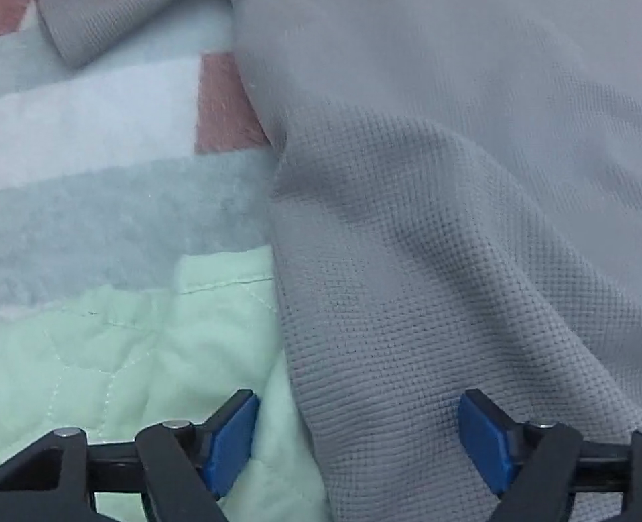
Which is the more faraway one, the checked blanket at 47,151 or pixel 329,139?
The checked blanket at 47,151, I'd say.

I'd like the distance from the camera to pixel 547,471.
Estimated at 76 millimetres.

Which one's nearer, pixel 512,160 or pixel 189,520?
Closer: pixel 189,520

Length of the straight line joining the checked blanket at 47,151 and pixel 26,237?
Close to 49 millimetres.

